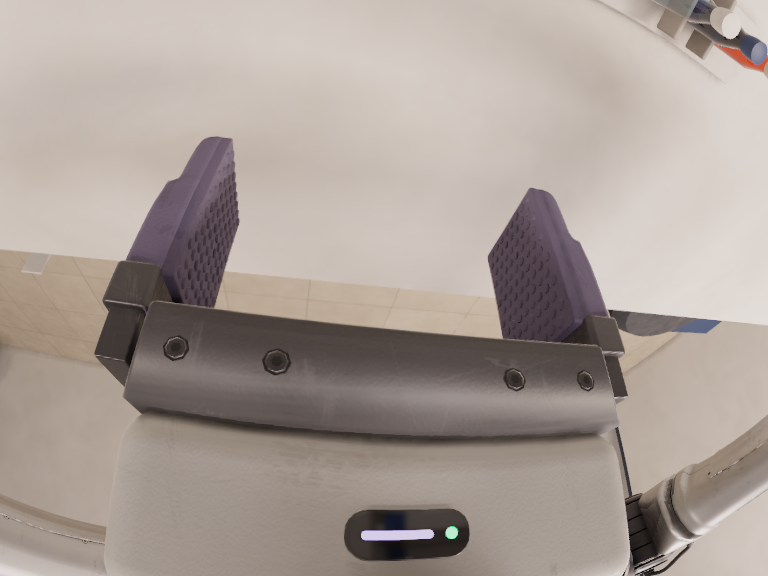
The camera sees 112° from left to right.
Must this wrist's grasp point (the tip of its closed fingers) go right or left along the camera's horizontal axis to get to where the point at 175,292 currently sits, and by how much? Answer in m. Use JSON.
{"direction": "left", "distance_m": 0.045}

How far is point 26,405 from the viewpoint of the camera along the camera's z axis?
230.3 cm

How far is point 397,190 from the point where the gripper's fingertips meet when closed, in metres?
0.259

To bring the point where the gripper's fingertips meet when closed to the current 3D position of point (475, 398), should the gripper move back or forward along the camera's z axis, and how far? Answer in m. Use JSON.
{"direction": "back", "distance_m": 0.062}

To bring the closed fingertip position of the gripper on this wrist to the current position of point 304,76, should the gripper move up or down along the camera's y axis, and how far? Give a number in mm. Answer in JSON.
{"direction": "up", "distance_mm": 139}

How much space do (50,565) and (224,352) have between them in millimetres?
260

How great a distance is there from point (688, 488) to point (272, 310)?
2.049m

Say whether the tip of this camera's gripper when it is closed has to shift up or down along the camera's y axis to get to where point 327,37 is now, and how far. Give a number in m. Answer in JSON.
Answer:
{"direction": "up", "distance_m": 0.158}

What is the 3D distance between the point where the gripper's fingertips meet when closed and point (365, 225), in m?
0.292

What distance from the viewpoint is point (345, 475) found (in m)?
0.053

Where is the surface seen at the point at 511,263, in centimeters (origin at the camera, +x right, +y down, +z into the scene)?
(4.4, -0.8, 12.9)

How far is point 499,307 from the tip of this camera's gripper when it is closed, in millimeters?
57

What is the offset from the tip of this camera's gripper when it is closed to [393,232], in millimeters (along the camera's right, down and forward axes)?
(13, -32, 299)

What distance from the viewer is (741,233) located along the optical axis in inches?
16.82

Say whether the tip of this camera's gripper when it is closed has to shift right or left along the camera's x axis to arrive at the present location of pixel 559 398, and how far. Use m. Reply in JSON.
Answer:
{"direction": "right", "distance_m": 0.036}

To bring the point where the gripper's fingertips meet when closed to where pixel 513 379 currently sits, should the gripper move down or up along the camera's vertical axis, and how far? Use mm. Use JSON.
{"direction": "down", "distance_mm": 46}

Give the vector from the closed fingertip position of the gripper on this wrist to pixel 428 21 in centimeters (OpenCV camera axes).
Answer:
(3.5, -16.7, 11.3)

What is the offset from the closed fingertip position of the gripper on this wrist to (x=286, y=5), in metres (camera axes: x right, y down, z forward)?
(-0.068, -0.174, 0.096)

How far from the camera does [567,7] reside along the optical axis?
22.2 centimetres

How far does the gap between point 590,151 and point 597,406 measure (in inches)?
13.76
